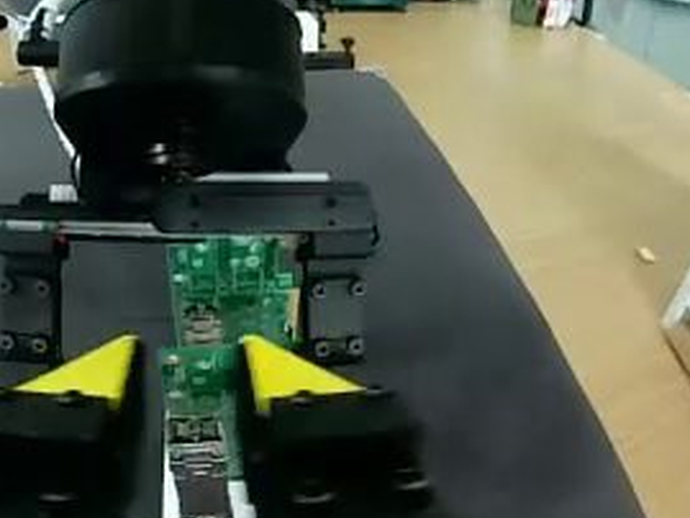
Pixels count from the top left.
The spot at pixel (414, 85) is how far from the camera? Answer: It's roughly 2.62 metres from the lens.
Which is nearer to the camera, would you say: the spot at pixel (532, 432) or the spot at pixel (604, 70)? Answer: the spot at pixel (532, 432)
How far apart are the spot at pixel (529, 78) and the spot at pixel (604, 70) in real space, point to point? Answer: Just about 0.68 metres.
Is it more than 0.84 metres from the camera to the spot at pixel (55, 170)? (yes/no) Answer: no
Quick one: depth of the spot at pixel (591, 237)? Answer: I'd estimate 1.77 metres.
